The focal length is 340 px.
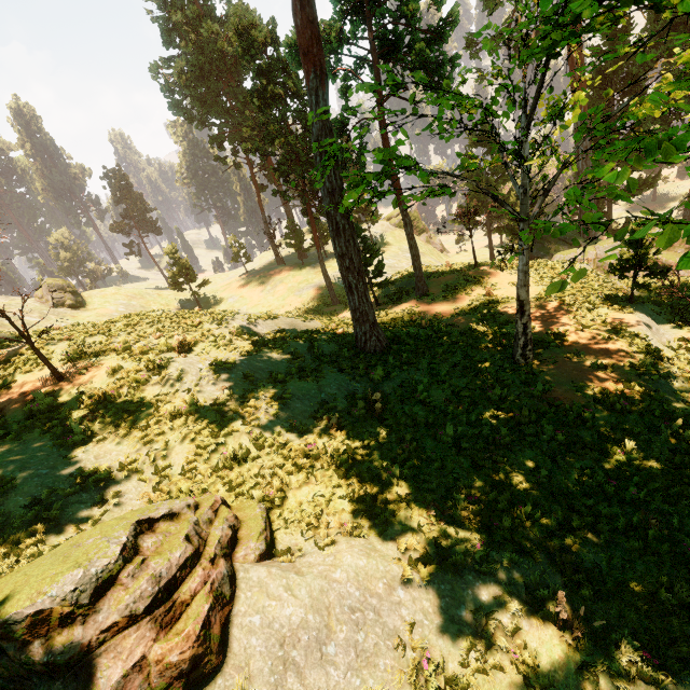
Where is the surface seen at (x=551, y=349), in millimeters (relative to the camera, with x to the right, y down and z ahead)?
(7630, 179, 12750)

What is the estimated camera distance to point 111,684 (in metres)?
3.86

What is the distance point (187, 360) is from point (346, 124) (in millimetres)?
16811

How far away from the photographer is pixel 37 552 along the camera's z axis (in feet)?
19.6

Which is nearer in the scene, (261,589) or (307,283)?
(261,589)

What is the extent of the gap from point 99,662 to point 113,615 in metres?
0.49

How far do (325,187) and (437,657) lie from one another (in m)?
11.9

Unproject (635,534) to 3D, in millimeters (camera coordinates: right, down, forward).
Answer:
(5556, 3618, 6598)

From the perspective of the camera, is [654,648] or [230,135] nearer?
[654,648]

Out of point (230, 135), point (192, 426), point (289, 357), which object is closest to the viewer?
point (192, 426)

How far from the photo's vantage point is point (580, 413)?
9.60m

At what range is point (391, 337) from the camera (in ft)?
48.5

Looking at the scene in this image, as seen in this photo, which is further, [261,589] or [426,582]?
[426,582]

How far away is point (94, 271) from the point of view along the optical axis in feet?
249

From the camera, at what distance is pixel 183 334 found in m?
12.9

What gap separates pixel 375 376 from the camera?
11.8m

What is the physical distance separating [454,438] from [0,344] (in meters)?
18.0

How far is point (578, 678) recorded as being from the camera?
5.07 metres

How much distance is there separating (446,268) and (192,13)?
38.6 m

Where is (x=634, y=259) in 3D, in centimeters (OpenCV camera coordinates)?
(1162, -344, 1385)

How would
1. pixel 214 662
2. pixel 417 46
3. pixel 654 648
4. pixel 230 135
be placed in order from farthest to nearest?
pixel 230 135 → pixel 417 46 → pixel 654 648 → pixel 214 662

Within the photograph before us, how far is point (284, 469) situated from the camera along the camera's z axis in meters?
8.12

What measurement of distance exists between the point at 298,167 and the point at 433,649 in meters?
31.0
